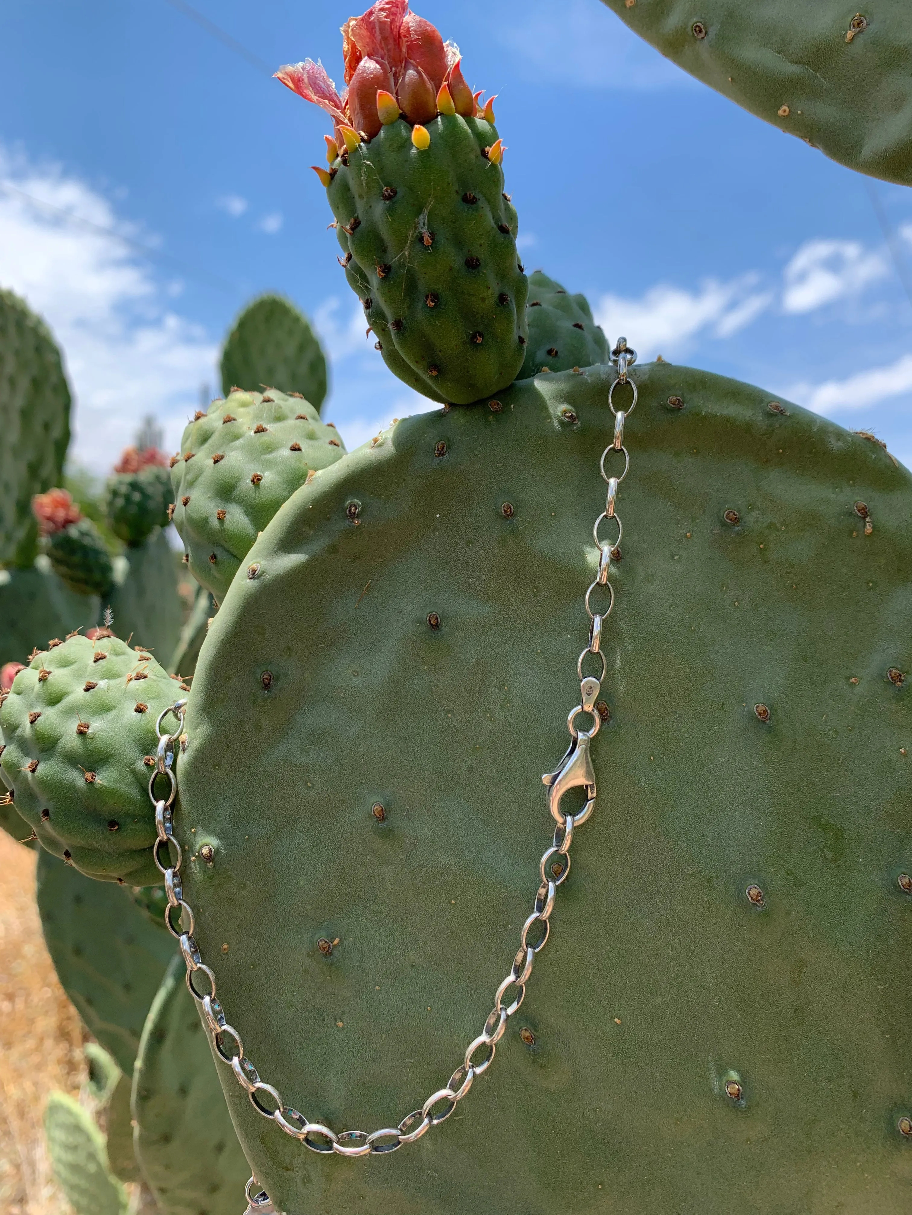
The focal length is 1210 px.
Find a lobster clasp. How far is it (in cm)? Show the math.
Position in the image: (573, 779)
Opposite edges: (562, 825), (583, 732)
Size in pixels = √((583 - 562)² + (825 - 732)²) = 95 px
Physical size ≈ 1.7 cm
Distance from the camera = focal length · physical size / size in pixels = 1210 · 1.7 / 95 = 21.7 cm
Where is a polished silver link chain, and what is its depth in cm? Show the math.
Position in the image: (532, 927)
Opposite edges: (252, 1207), (635, 356)
Size in pixels = √((635 - 252)² + (1207 - 356)²) = 933 px
Physical size ≈ 16.9 cm
Distance from the camera = focal length · physical size / size in pixels = 1210 · 16.9 / 933 = 21.9 cm
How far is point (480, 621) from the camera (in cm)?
22.6
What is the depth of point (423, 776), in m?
0.225
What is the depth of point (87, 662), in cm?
25.2
